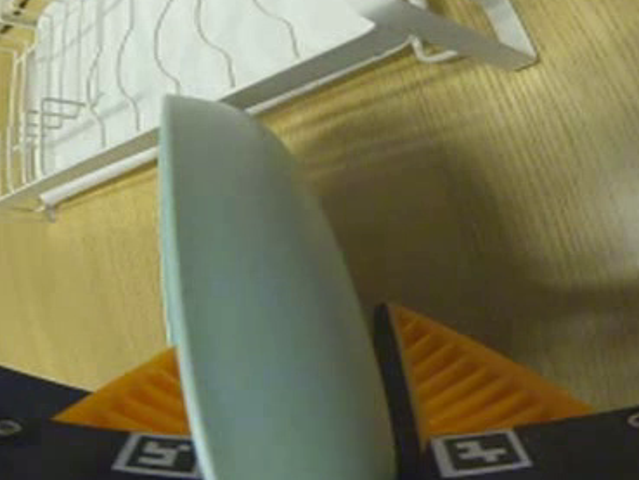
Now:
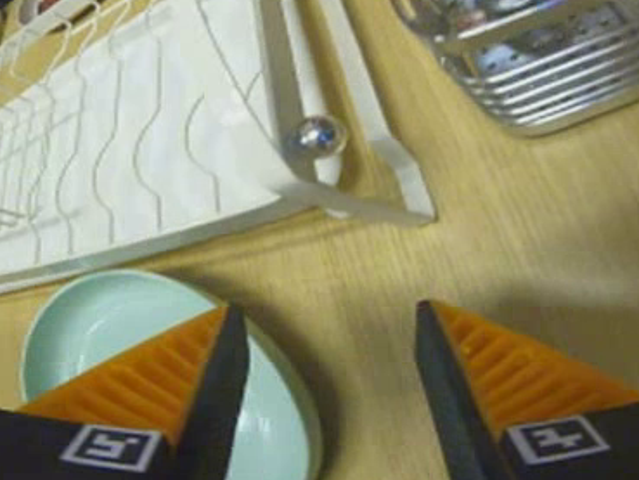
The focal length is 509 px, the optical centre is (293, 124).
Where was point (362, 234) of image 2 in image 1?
[456, 83]
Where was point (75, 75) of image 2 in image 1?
out of view
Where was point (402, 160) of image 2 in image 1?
out of view
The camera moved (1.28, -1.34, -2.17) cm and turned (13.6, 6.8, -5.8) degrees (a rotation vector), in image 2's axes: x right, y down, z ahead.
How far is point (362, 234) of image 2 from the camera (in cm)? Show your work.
Same point in image 1: (456, 83)
Lens distortion: too large to triangulate
Depth by eye ≈ 23.7 cm
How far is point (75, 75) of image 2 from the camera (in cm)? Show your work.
Same point in image 1: out of view, so can't triangulate
Depth by eye ≈ 43.7 cm
